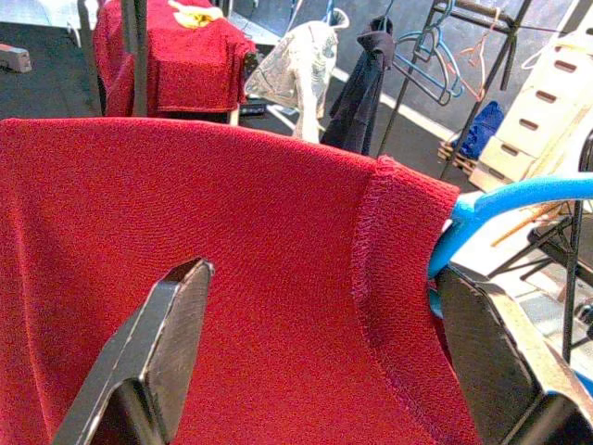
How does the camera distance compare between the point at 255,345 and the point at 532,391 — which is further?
the point at 255,345

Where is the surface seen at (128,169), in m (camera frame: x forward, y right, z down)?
(0.121, -0.056, -0.017)

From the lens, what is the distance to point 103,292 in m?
0.141

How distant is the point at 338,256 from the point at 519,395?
0.053 meters

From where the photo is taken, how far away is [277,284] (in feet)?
0.373

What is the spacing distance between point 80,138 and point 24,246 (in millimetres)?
50

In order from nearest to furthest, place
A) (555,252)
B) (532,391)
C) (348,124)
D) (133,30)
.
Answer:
1. (532,391)
2. (133,30)
3. (348,124)
4. (555,252)

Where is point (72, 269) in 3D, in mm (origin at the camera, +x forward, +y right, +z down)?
(140, -86, 18)

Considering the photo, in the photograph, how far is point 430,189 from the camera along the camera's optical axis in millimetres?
86

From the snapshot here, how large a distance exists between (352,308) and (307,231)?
0.026 meters

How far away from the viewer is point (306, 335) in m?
0.117

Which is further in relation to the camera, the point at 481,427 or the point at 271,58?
the point at 271,58

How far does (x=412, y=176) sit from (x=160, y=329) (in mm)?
64

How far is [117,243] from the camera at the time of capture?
0.129 metres

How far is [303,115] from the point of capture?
68.4cm

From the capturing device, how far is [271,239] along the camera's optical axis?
4.41 inches

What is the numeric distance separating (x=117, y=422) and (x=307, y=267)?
62 mm

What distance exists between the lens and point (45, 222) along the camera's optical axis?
13.3cm

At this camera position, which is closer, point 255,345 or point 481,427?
point 481,427

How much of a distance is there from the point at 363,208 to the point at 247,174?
0.035 metres

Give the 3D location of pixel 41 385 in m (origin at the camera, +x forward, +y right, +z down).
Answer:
(0.152, -0.107, 0.067)

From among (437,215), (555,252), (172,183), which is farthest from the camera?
(555,252)

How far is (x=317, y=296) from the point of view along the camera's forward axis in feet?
0.366
